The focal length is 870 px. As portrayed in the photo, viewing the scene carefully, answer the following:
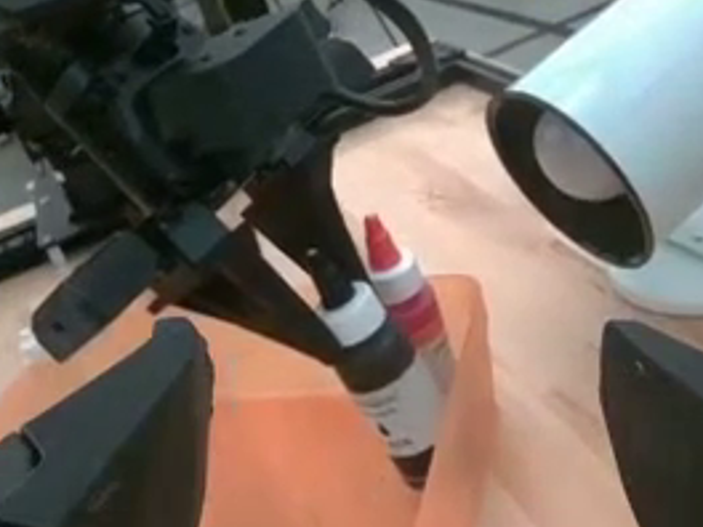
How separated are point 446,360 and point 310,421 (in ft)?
0.35

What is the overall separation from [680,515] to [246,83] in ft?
0.79

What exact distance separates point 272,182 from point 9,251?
0.49 metres

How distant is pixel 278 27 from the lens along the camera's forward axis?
0.977ft

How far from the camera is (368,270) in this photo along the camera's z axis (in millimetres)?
394

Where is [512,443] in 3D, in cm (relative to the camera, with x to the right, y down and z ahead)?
(7.6, 8.4, 41.8)

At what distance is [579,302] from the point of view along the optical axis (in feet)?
1.62

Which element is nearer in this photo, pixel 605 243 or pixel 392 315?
pixel 392 315

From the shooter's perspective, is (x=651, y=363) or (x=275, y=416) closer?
(x=651, y=363)

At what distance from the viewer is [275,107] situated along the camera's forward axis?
12.28 inches

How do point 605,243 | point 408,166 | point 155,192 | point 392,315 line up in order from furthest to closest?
point 408,166
point 605,243
point 392,315
point 155,192

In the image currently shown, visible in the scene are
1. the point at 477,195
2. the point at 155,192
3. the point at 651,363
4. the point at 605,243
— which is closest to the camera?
the point at 651,363

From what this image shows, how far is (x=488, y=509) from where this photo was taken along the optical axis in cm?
38.8

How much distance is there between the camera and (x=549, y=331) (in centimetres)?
47.8

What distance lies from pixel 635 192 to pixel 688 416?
0.31 m

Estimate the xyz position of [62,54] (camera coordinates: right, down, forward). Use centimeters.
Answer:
(-10.7, -7.8, 31.2)

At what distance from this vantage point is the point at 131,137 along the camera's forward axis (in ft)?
1.04

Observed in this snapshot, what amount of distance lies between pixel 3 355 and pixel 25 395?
7.88 inches

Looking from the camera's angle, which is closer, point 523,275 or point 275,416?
point 275,416

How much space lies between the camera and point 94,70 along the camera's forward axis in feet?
1.03

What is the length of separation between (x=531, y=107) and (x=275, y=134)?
16.6 cm

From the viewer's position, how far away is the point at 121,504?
0.07m

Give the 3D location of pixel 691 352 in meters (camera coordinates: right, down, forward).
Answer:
(0.037, 0.010, 0.096)
